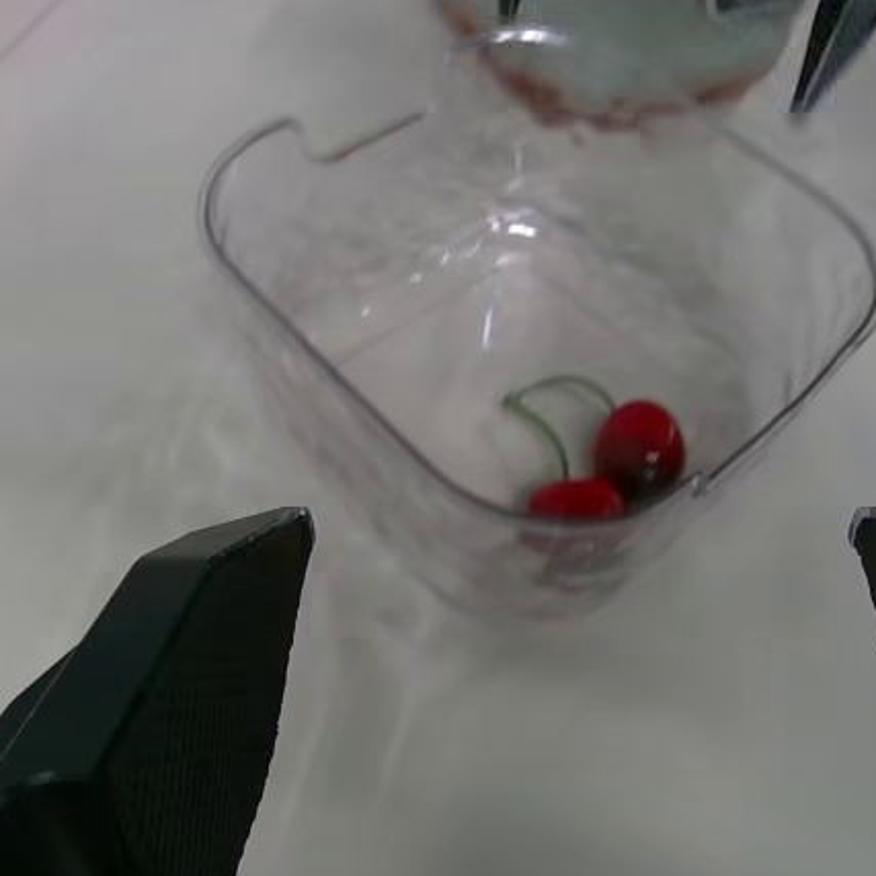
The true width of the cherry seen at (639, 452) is 1 inch.
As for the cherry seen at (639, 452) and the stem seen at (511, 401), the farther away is the stem.
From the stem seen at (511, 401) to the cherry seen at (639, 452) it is 2 inches.
